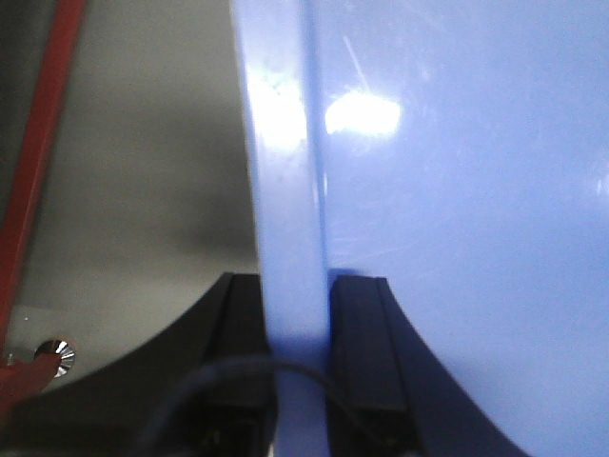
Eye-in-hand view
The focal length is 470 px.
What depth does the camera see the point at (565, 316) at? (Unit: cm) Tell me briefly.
In this image, the depth of the point at (565, 316) is roughly 15.5 cm.

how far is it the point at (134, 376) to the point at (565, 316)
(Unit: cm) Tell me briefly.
distance from the point at (134, 376) to the point at (565, 316) is roughly 14.1 cm

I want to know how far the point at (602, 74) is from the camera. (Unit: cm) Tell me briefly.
Measured from the camera, the point at (602, 74) is 13.4 cm away.

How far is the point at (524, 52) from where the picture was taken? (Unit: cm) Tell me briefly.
The depth of the point at (524, 52) is 13.0 cm.

